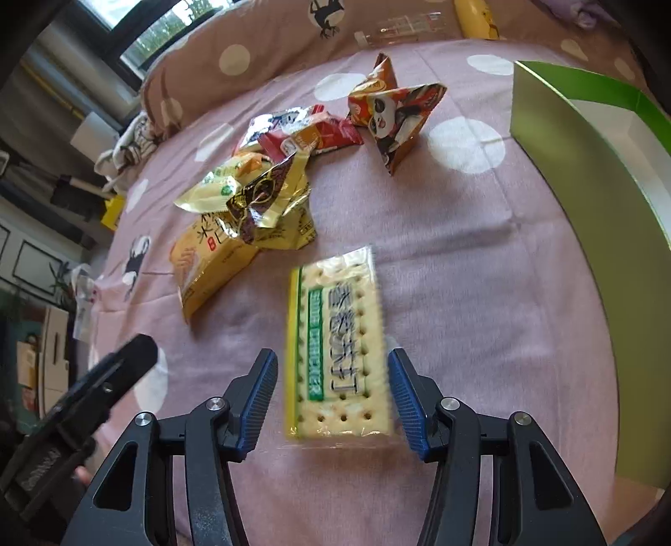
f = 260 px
Depth estimate for the soda cracker pack near <336, 349>, please. Answer in a sentence. -> That's 0.126 m.
Is the spot at pixel <201, 264> or the panda pack near <394, 109> the nearer one? Tell me briefly. -> Should be the panda pack near <394, 109>.
How much farther off is the gold wrapper near <260, 193> than the spot at pixel <326, 400>? Tell me briefly. -> Roughly 0.044 m farther from the camera.
Estimate depth: the spot at pixel <494, 342>. Tell me briefly. -> Roughly 0.117 m from the viewpoint.
